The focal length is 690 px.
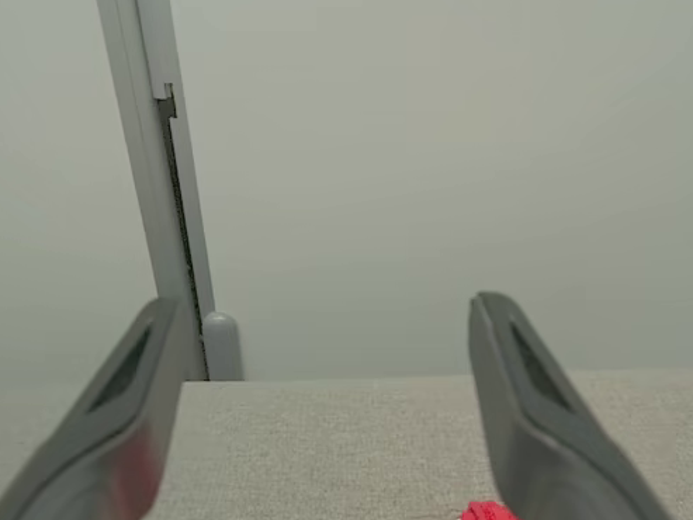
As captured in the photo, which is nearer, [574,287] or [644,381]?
[644,381]

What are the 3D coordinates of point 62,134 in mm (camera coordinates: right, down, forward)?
(-297, -131, 710)

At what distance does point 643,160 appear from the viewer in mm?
720

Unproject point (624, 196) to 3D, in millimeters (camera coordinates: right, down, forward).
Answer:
(288, -67, 736)

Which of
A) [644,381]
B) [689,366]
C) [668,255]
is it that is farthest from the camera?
[689,366]

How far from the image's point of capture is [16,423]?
1.429ft

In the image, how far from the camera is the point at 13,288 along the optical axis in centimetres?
79.3

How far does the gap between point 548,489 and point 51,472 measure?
0.183 feet

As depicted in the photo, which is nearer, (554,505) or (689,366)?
(554,505)

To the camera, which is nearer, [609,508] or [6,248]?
[609,508]

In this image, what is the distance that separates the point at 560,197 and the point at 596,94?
0.110m

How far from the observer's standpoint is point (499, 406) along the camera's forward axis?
0.295ft

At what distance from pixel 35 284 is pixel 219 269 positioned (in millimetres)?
219

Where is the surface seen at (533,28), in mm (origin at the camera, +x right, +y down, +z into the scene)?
(175, -218, 661)

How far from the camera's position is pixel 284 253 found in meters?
0.769

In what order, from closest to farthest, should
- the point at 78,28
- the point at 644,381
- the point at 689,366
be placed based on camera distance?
the point at 644,381 → the point at 78,28 → the point at 689,366

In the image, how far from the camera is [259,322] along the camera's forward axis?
810 mm

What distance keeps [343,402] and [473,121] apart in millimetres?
361

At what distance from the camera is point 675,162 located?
0.720 metres

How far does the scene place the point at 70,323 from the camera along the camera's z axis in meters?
0.814

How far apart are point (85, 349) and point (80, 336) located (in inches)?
0.68

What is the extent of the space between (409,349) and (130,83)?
0.428m

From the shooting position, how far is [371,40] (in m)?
0.665
